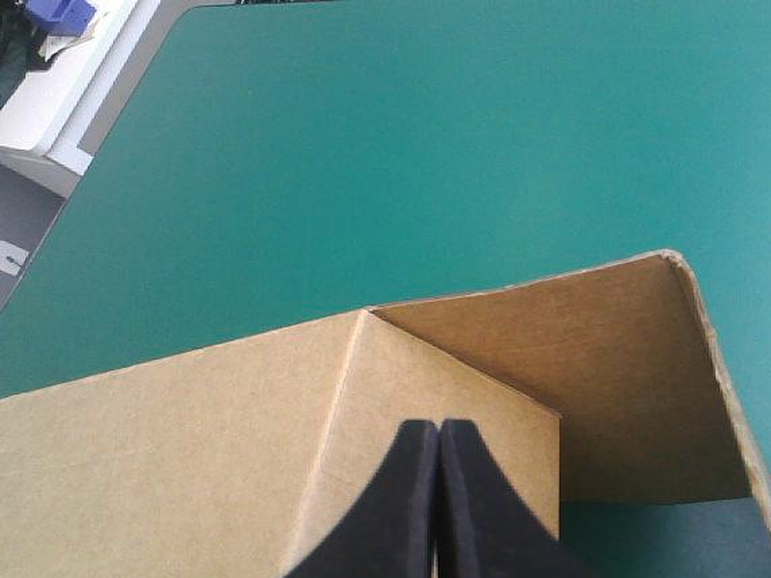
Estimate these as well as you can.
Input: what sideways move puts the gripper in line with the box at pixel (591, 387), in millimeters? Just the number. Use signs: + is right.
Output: 55
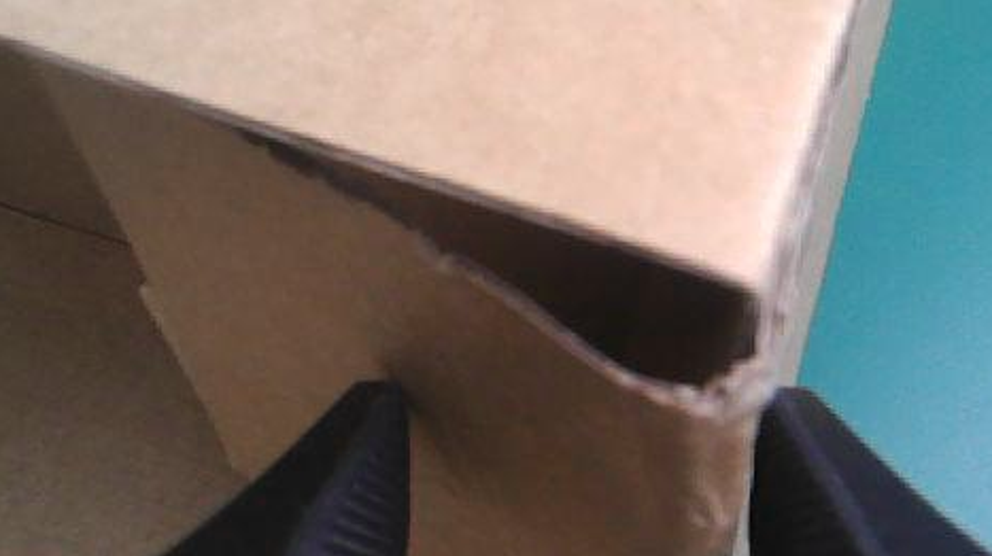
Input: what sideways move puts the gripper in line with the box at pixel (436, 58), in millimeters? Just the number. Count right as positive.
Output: -14
